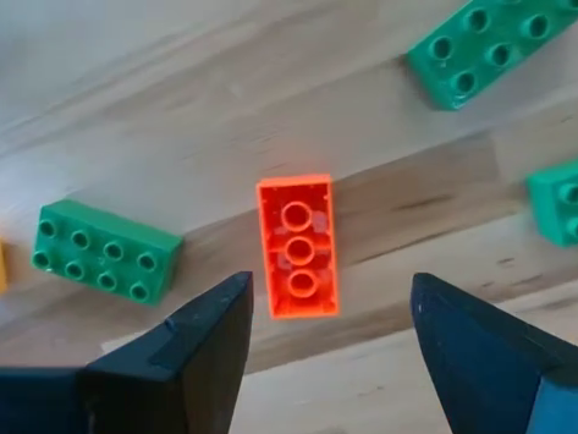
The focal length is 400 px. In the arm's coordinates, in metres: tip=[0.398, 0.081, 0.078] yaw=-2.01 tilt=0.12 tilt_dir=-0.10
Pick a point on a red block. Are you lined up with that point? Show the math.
Red block: at (297, 248)
Spot straight below the gripper: (332, 221)
Gap right in the image ≈ -0.016 m
Gap up in the image ≈ -0.006 m
Image right, in the arm's axes = (cos(yaw), sin(yaw)) = (cos(-2.01), sin(-2.01)) = (-0.425, -0.905)
Image up, in the arm's axes = (-sin(yaw), cos(yaw)) = (0.905, -0.425)
Move = gap right × image right + gap up × image up = -0.016 × (-0.425, -0.905) + (-0.006) × (0.905, -0.425) = (0.001, 0.017) m
Target = tip + move = (0.398, 0.081) + (0.001, 0.017) = (0.399, 0.098) m
Distance to move = √(0.001² + 0.017²) = 0.017 m
Lined up (within 0.02 m)? 0.017 < 0.02, so yes
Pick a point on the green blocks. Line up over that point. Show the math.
Green blocks: at (106, 250)
Spot straight below the gripper: (332, 221)
Gap right in the image ≈ -0.104 m
Gap up in the image ≈ -0.009 m
Image right, in the arm's axes = (cos(yaw), sin(yaw)) = (cos(-2.01), sin(-2.01)) = (-0.425, -0.905)
Image up, in the arm's axes = (-sin(yaw), cos(yaw)) = (0.905, -0.425)
Move = gap right × image right + gap up × image up = -0.104 × (-0.425, -0.905) + (-0.009) × (0.905, -0.425) = (0.036, 0.098) m
Target = tip + move = (0.398, 0.081) + (0.036, 0.098) = (0.434, 0.179) m
Distance to move = √(0.036² + 0.098²) = 0.104 m
Lined up to begin with (within 0.02 m)? 0.104 ≥ 0.02, so no
